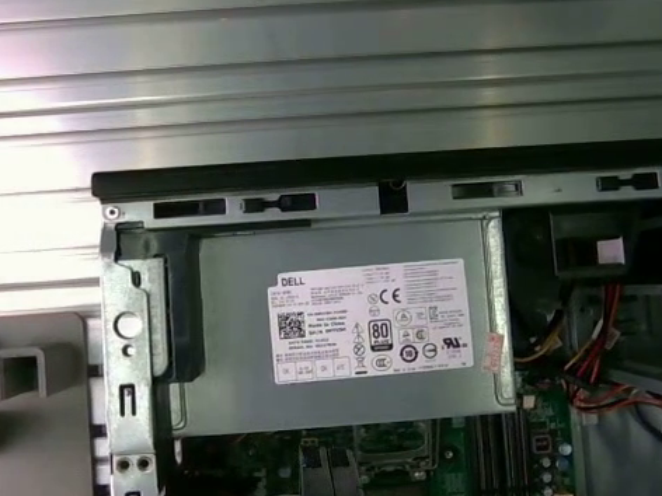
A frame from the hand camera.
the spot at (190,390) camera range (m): 0.207
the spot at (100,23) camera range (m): 0.372
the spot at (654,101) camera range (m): 0.406
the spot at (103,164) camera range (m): 0.366
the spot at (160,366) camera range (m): 0.195
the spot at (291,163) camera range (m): 0.207
